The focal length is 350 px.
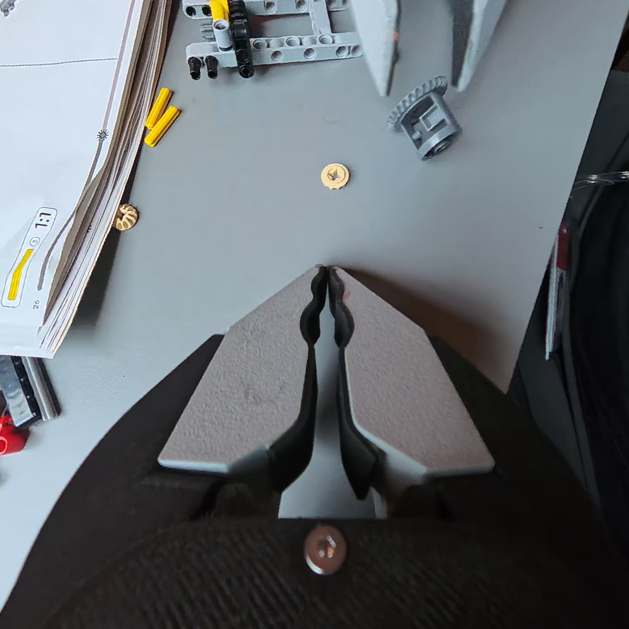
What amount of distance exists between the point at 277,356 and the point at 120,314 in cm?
10.6

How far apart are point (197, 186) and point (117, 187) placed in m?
0.04

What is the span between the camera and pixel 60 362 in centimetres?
16.0

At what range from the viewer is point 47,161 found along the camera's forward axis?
17.3 centimetres

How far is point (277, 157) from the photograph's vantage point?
0.556 ft

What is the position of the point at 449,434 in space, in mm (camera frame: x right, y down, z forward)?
(27, 24, 70)

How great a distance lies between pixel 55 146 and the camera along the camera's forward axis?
174 mm

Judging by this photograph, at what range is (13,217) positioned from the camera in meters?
0.17

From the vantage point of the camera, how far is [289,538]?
0.05 meters

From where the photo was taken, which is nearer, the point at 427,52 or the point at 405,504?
the point at 405,504

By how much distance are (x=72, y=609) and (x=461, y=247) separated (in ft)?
0.51

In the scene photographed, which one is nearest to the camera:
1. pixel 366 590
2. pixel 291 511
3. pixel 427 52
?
pixel 366 590

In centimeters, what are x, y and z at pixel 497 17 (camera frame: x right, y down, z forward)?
(6.7, -10.9, 12.2)

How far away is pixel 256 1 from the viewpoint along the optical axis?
0.571 feet

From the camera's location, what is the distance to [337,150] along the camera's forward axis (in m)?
0.17

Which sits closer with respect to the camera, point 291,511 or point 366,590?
point 366,590

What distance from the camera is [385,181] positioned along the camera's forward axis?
16.1 cm

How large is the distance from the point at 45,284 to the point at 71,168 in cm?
6.0

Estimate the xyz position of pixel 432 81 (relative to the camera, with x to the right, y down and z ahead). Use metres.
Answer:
(0.049, -0.097, 0.141)

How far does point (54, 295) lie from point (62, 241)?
0.02 m

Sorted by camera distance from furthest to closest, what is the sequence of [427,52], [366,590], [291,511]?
[427,52] > [291,511] > [366,590]
